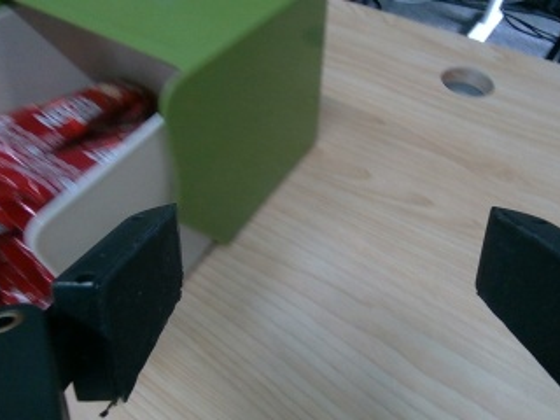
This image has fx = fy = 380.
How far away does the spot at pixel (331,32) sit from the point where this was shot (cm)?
41.9 centimetres.
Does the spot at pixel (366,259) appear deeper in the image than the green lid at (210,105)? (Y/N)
Y.
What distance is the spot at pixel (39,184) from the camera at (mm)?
142 millimetres.
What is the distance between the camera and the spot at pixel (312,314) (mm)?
221 millimetres.
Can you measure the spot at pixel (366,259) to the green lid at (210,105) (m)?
0.137 metres.
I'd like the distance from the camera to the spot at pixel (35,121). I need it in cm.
17.4 centimetres.
